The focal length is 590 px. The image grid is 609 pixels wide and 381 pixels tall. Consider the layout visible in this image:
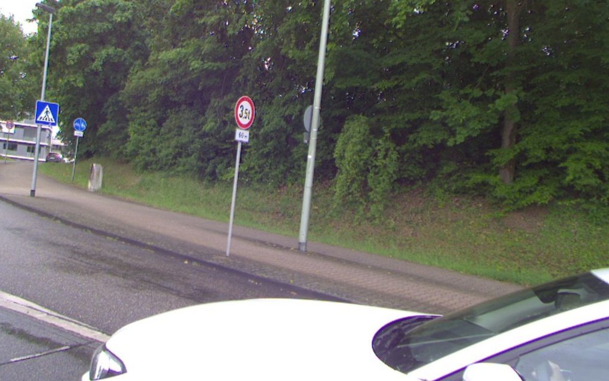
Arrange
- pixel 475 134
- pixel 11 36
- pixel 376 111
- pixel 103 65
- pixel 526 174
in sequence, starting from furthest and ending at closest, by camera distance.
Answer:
pixel 11 36 → pixel 103 65 → pixel 376 111 → pixel 526 174 → pixel 475 134

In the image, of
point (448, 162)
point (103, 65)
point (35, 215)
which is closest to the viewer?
point (35, 215)

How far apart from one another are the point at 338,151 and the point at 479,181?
643 cm

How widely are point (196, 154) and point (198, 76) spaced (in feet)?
11.3

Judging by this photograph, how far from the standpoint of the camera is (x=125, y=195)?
22.5 m

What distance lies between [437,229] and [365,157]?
108 inches

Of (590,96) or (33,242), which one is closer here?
(33,242)

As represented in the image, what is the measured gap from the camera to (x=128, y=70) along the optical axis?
32194 mm

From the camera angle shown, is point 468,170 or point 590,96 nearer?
point 590,96

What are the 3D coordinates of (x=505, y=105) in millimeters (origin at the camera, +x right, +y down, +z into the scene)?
(4722, -1981, 15178)

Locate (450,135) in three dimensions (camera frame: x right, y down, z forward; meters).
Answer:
(3.86, -1.46, 16.96)

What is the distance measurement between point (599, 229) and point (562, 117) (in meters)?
2.84

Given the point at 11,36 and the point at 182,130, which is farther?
the point at 11,36

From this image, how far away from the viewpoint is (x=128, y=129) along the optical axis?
3042 cm

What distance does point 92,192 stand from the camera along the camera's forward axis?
2390 cm

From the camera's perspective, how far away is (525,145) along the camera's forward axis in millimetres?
16411

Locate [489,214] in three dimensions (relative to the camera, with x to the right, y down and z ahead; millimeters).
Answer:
(4856, 611, 17026)

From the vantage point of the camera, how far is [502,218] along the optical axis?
16.7 m

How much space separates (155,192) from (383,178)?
9.82 metres

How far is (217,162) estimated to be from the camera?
22386 mm

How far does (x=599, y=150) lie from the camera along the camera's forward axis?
15350mm

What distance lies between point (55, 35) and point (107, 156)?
11.5 metres

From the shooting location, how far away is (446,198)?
17.8 m
